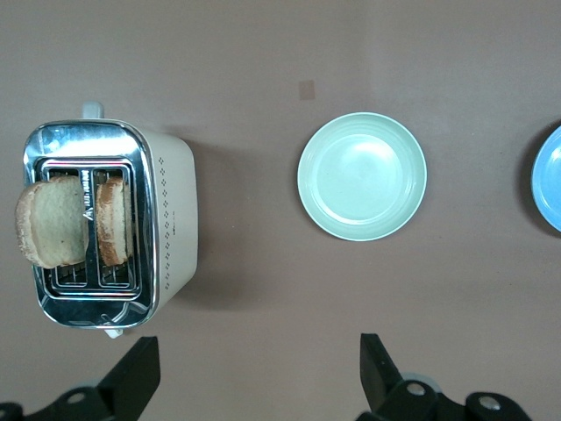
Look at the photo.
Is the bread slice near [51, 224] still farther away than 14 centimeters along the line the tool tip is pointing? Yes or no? yes
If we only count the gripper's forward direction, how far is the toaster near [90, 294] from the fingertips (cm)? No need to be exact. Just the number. 23
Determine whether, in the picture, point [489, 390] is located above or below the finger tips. below
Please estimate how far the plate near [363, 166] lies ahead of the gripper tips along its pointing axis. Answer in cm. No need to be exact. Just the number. 39
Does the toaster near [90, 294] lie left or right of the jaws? left
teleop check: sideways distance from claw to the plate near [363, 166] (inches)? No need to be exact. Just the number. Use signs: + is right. 5
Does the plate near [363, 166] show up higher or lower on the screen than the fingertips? higher
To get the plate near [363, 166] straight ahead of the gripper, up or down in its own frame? up
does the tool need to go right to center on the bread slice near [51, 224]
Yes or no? no
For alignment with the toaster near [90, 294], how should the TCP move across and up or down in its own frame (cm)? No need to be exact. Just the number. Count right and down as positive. (-22, 5)
